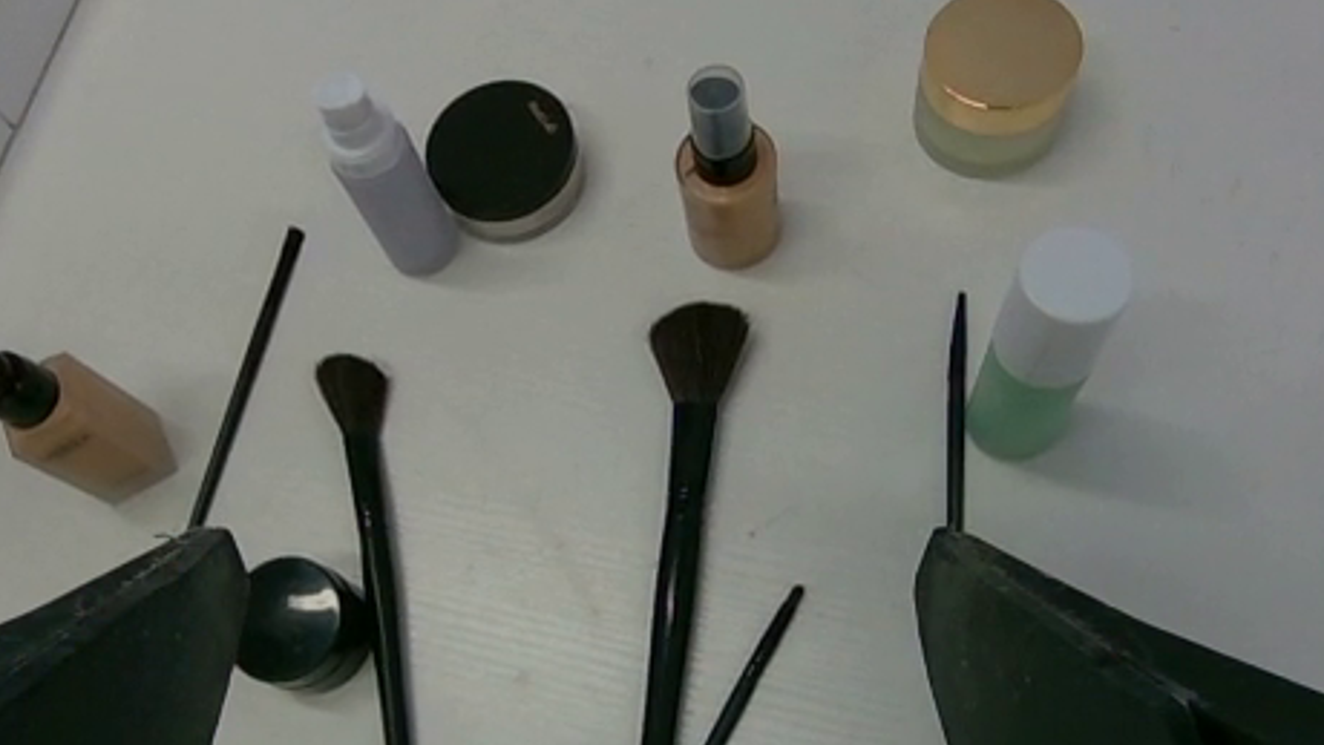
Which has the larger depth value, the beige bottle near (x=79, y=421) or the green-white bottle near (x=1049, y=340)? the beige bottle
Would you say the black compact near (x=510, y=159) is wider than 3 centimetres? yes
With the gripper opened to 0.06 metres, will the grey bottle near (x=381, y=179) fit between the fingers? yes
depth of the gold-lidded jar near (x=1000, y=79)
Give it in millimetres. 402 millimetres
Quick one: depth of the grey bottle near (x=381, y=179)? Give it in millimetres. 407 millimetres
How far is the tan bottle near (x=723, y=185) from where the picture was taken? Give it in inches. 15.7 inches
